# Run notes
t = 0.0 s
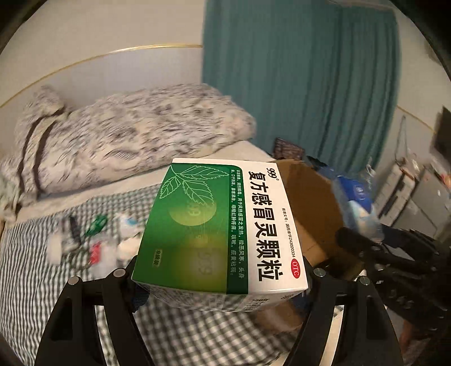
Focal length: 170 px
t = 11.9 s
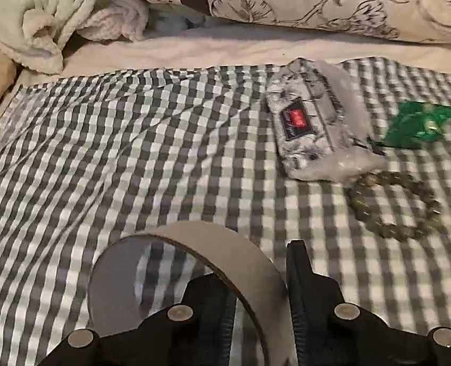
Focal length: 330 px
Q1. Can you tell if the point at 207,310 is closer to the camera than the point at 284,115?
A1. Yes.

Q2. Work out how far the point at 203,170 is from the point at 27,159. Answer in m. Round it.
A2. 0.21 metres.

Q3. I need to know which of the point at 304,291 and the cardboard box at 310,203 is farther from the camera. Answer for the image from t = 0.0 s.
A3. The cardboard box at 310,203.

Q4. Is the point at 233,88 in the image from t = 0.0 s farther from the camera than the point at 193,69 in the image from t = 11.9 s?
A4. Yes.

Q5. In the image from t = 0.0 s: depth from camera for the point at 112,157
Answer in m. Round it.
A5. 0.48 metres.

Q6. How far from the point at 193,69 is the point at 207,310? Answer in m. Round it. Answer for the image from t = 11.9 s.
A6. 0.36 metres.

